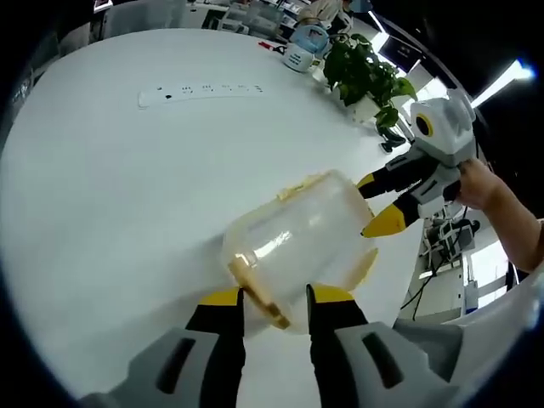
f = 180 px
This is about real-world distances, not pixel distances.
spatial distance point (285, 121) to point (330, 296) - 0.329 m
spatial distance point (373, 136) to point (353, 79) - 0.268 m
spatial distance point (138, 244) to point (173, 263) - 0.043 m
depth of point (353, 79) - 0.422 m
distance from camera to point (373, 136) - 0.610 m
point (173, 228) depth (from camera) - 0.165 m
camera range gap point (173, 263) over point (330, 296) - 0.063 m
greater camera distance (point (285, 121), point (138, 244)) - Point (285, 121)
